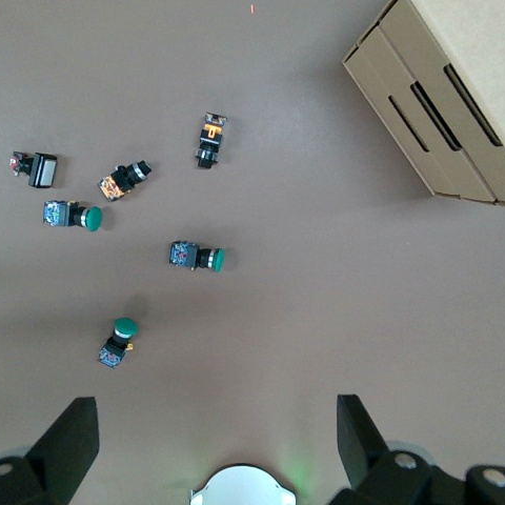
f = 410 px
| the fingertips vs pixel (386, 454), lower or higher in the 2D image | higher |
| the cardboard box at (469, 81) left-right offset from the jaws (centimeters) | 21 right |
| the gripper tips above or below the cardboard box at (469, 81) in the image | below |
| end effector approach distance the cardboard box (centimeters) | 21 |
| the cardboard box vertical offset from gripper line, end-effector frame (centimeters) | 19 up |
